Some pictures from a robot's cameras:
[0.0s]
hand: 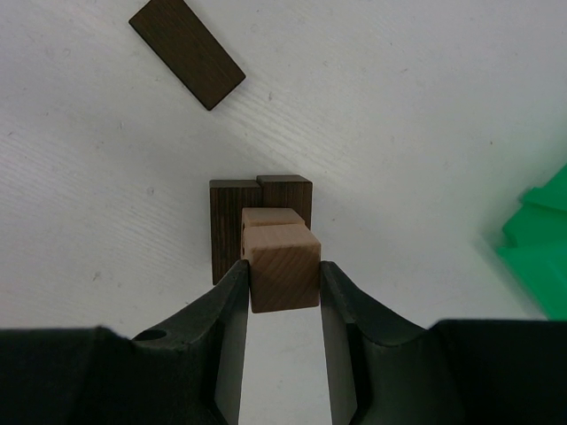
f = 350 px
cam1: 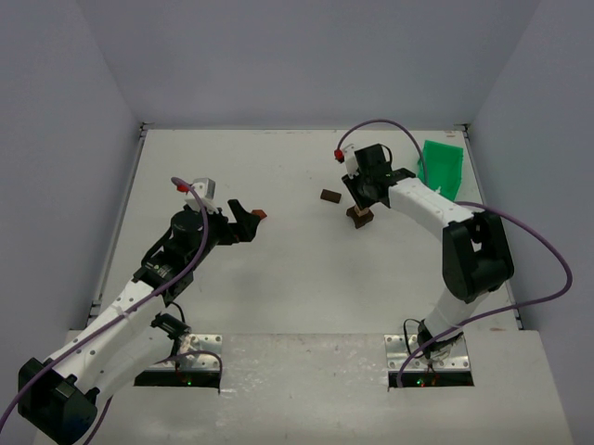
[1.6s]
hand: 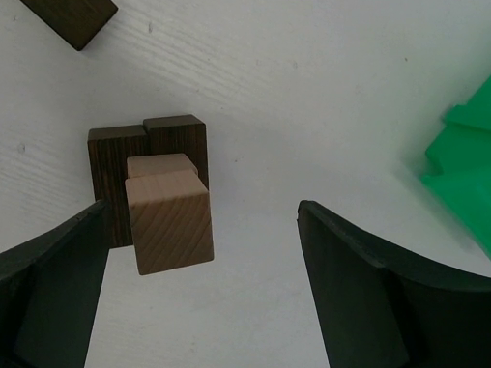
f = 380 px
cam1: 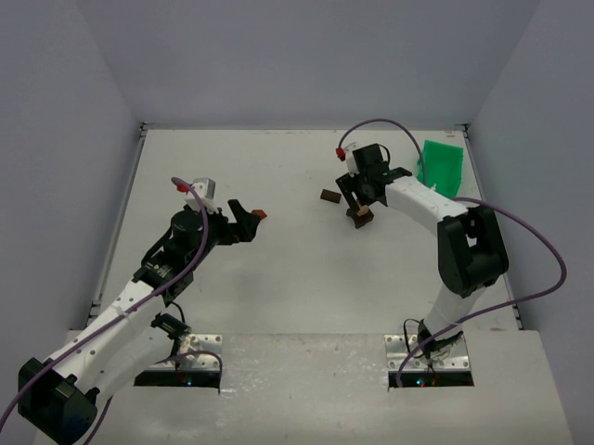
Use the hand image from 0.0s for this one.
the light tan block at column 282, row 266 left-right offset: 2 millimetres left
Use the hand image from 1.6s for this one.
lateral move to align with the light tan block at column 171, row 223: 14 millimetres left
